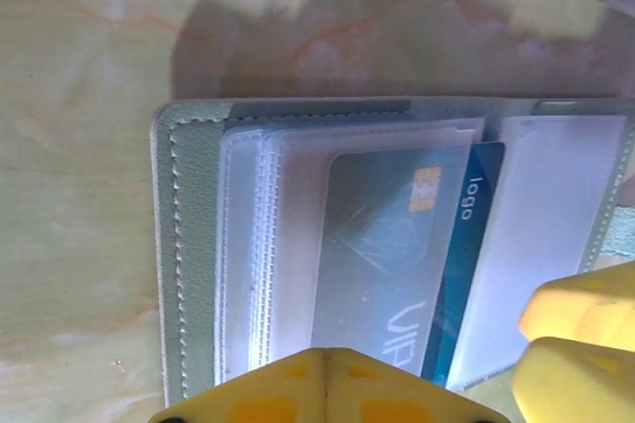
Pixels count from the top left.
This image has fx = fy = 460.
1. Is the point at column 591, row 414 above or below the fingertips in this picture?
below
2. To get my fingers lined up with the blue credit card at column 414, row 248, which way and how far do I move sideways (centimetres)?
2 centimetres right
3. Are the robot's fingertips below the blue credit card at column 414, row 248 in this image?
yes
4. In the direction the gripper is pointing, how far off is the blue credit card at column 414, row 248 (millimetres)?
34 millimetres
